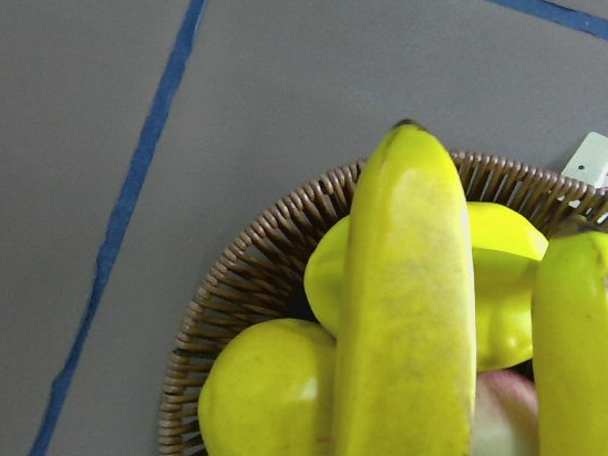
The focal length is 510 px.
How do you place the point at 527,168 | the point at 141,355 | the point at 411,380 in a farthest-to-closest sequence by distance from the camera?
the point at 141,355, the point at 527,168, the point at 411,380

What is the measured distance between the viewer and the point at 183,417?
8.38 inches

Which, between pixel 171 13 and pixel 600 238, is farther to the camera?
pixel 171 13

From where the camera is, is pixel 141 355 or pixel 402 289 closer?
pixel 402 289

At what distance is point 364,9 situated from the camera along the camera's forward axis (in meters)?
0.260

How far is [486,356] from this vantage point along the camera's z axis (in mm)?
182

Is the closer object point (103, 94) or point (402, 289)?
point (402, 289)

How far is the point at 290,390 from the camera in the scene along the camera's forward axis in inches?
6.67

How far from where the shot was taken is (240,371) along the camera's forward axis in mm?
176

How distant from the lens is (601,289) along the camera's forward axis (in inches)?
5.68

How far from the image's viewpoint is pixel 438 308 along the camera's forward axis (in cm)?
13.7

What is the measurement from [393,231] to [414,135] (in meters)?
0.035

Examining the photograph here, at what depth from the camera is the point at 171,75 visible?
10.26 inches

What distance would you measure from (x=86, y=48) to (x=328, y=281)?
0.179 metres

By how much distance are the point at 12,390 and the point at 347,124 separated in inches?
8.46

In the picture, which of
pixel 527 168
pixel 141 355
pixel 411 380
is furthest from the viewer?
pixel 141 355

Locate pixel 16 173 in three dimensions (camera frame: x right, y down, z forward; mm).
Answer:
(-146, -28, 261)

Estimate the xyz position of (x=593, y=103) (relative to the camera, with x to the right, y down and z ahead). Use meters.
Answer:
(0.145, -0.062, 0.256)

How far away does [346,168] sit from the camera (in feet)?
0.691

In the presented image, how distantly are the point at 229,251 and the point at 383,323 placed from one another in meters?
0.092

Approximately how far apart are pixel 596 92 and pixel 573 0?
0.048m

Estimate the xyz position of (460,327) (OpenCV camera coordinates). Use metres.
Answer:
(0.042, 0.027, 0.137)

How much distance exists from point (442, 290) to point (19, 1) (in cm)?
26.0
